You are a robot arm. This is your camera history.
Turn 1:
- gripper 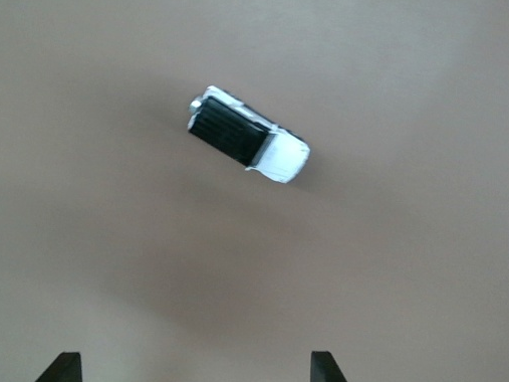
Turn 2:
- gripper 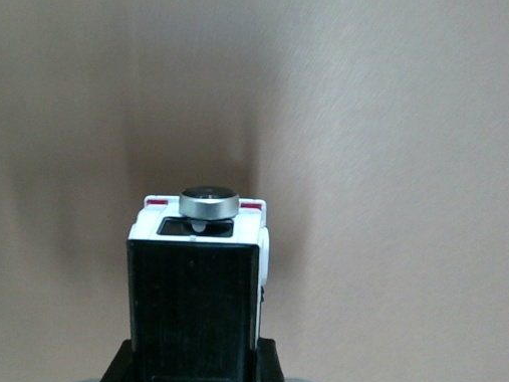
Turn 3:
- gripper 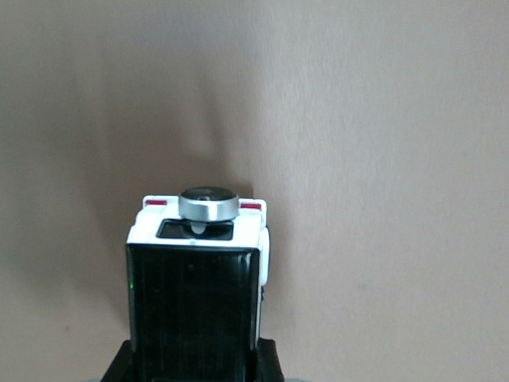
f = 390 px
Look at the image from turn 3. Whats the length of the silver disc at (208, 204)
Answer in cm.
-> 2.0 centimetres
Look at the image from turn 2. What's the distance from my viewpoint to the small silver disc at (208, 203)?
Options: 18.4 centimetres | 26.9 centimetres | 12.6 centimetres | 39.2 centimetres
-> 12.6 centimetres
